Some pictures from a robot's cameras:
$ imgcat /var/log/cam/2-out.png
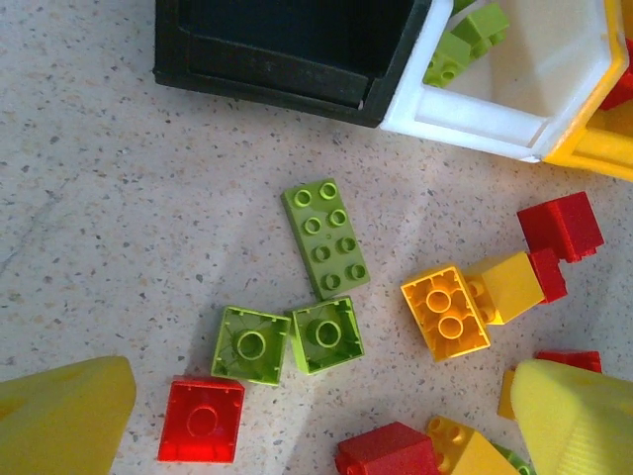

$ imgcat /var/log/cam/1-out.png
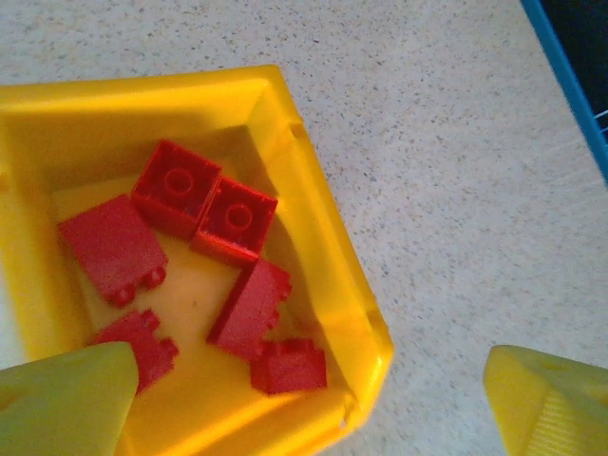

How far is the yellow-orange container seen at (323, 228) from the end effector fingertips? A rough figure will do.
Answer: My estimate: 3 in.
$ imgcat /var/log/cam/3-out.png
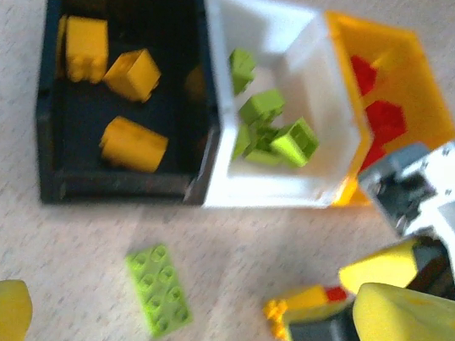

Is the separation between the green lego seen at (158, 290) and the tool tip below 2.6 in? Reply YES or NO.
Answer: NO.
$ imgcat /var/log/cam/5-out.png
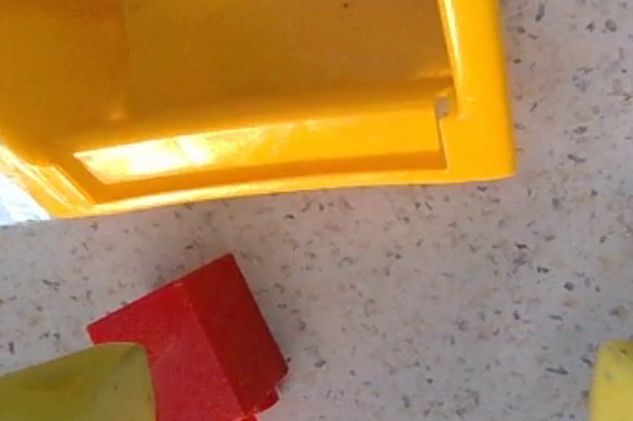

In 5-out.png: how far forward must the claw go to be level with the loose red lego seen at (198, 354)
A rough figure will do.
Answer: It's 3 in.
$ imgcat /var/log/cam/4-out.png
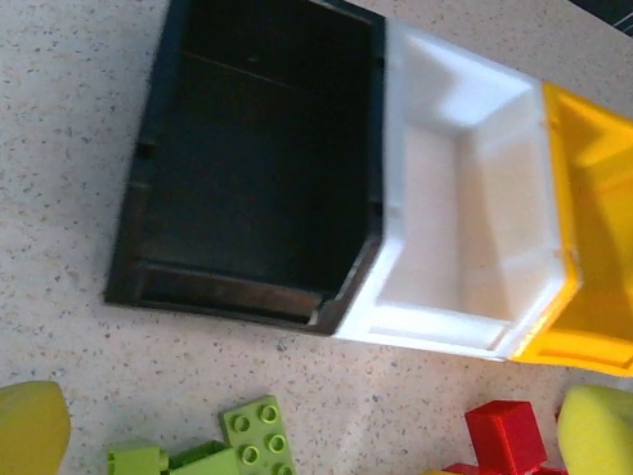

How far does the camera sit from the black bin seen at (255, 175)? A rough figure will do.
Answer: Its depth is about 12 in.
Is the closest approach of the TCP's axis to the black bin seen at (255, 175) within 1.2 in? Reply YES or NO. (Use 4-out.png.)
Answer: NO.
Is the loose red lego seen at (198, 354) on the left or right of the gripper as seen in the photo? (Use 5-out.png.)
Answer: I'd say left.
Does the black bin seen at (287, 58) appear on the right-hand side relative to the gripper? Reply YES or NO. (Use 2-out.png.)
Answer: NO.
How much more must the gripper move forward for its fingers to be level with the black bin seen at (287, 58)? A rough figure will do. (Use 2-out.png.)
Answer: 6 in from the fingertips.
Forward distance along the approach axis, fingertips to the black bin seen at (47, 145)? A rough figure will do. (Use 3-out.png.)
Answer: 5 in along the approach axis.
